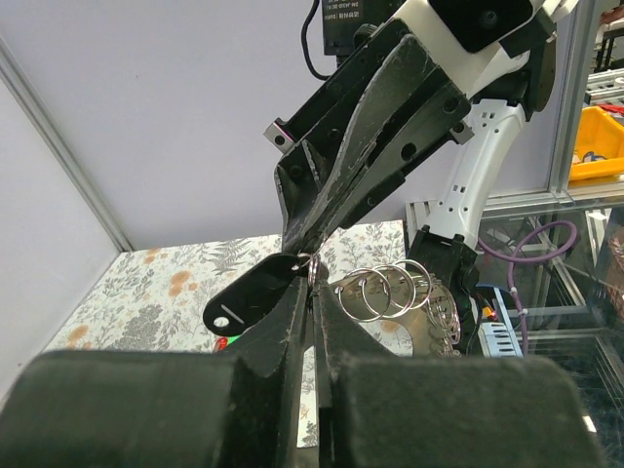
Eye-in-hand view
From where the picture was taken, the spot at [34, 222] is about 77.2 cm away.
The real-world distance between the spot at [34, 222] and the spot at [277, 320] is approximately 88.1 cm.
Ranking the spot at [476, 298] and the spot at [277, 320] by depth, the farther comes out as the spot at [476, 298].
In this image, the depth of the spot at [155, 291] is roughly 80.1 cm.
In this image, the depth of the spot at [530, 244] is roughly 67.1 cm.
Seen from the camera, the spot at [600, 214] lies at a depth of 69.6 cm.
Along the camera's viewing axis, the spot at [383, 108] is 18.1 cm out.
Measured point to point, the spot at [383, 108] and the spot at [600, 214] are 71.7 cm apart.
